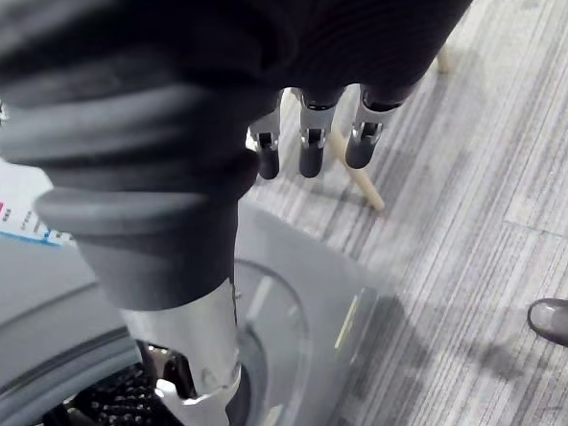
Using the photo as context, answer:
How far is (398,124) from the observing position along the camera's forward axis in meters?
0.69

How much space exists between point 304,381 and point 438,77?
68.1 cm

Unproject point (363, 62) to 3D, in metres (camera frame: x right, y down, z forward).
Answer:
(0.019, -0.035, 0.071)

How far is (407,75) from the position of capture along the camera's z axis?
8.6 centimetres

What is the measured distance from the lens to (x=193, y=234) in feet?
0.17

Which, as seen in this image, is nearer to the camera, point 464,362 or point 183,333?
point 183,333

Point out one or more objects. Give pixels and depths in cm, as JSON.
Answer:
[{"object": "chair leg", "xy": [362, 182], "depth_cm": 55.5}]

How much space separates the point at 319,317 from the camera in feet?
1.27

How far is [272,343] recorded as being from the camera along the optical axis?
0.32m

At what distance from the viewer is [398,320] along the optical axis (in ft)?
1.84

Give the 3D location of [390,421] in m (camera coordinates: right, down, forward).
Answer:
(0.193, 0.379, 0.516)

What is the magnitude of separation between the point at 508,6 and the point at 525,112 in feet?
0.87

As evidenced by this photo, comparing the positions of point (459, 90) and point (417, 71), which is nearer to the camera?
point (417, 71)

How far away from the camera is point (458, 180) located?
58.4 cm

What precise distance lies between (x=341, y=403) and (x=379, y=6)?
2.203ft

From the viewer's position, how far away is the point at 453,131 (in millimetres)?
619

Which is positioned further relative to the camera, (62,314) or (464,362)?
(464,362)

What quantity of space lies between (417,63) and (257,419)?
397 mm
